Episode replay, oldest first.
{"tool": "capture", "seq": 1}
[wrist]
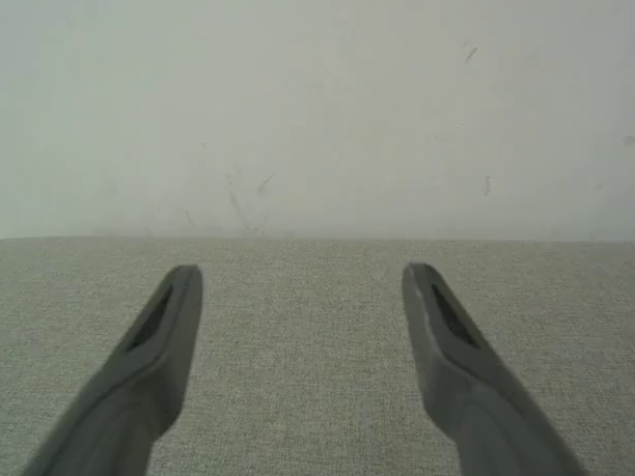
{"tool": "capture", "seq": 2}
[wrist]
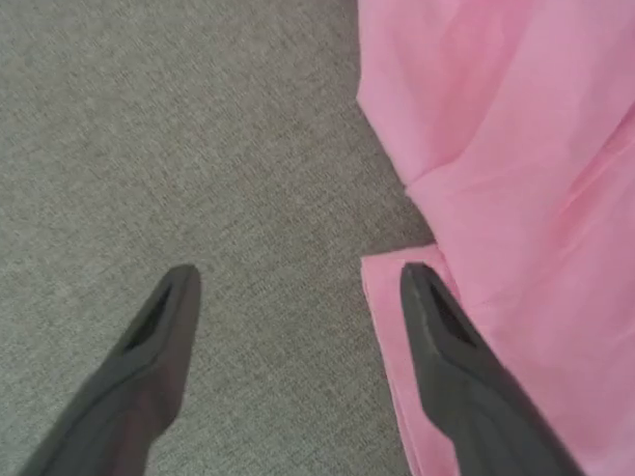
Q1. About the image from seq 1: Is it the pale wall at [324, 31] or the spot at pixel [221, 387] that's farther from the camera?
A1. The pale wall at [324, 31].

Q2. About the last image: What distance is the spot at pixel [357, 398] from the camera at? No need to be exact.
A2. 7 inches.

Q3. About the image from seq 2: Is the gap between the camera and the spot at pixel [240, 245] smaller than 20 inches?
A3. Yes.

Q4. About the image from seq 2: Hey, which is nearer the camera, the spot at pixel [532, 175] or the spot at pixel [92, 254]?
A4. The spot at pixel [532, 175].

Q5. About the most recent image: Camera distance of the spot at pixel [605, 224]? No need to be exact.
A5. 6 inches.

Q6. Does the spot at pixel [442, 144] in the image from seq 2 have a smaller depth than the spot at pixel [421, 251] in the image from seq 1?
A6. Yes.

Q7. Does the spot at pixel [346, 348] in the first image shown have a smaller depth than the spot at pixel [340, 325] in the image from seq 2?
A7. No.

